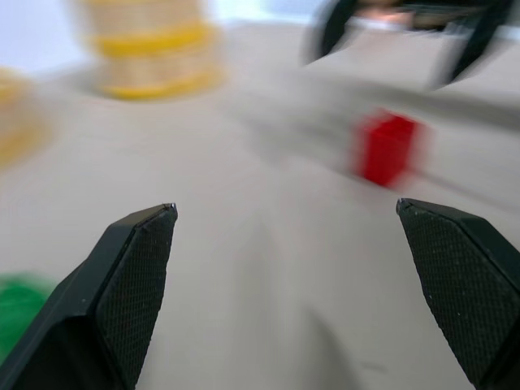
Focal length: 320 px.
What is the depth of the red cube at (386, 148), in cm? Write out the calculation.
True span ≈ 4.9 cm
Edges: (375, 183), (398, 114)
Span in pixels = √((398 - 375)² + (183 - 114)²) = 73 px
Distance from the camera = focal length × true span / span in pixels = 320 × 4.9 / 73 = 21.5 cm
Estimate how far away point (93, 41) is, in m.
0.390
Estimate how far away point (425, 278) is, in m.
0.086
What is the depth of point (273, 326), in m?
0.149
